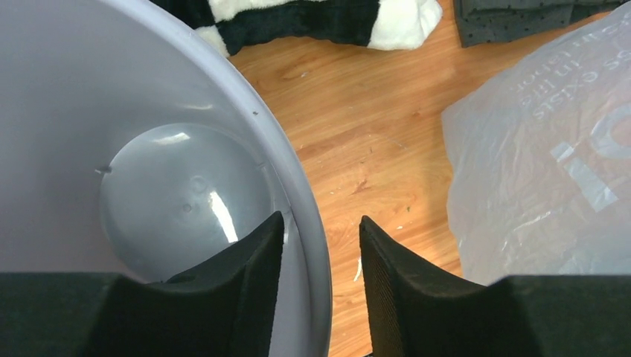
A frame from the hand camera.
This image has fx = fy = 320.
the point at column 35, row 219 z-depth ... 16.9cm
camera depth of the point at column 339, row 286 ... 39.5cm
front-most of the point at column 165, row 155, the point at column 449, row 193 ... the point at column 165, row 155
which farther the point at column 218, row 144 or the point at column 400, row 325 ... the point at column 218, row 144
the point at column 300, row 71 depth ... 37.3cm
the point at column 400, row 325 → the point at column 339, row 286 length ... 33.6cm
